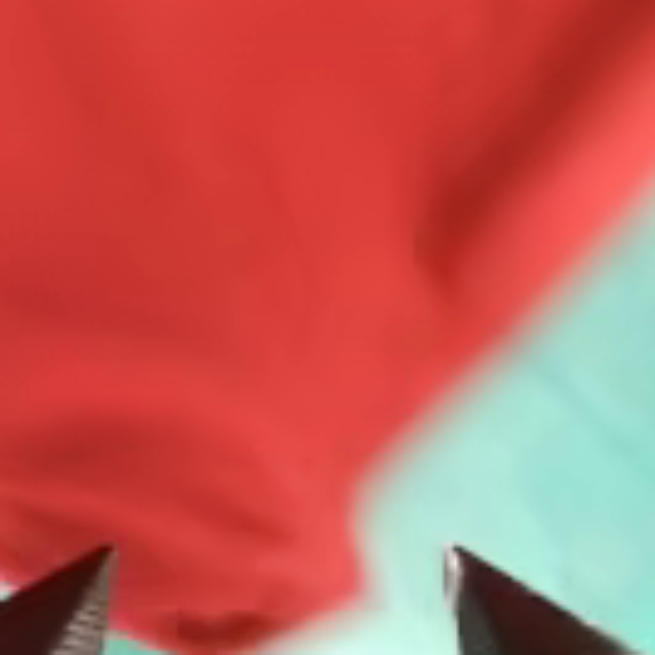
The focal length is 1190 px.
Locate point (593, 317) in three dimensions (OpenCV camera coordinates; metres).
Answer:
(0.074, -0.003, 0.331)

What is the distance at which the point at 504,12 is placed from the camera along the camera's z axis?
28.2 centimetres

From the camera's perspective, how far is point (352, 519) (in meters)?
0.329

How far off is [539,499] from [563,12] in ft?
0.454

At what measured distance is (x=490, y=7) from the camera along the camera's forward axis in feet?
0.920

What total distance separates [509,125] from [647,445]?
4.45 inches

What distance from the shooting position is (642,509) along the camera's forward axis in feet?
1.164

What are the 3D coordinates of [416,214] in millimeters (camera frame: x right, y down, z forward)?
(22, -28, 293)

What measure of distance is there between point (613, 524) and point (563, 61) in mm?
141

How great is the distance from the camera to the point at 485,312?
30.7 centimetres

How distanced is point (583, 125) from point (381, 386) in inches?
3.24

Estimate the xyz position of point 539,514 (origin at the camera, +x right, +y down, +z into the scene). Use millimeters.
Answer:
(62, 55, 346)

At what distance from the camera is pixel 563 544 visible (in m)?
0.352

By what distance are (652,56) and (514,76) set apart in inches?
1.43

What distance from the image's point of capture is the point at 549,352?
331mm

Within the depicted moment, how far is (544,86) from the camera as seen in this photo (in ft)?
0.955

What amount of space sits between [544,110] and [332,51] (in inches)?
2.21

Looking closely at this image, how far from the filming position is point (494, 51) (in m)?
0.284
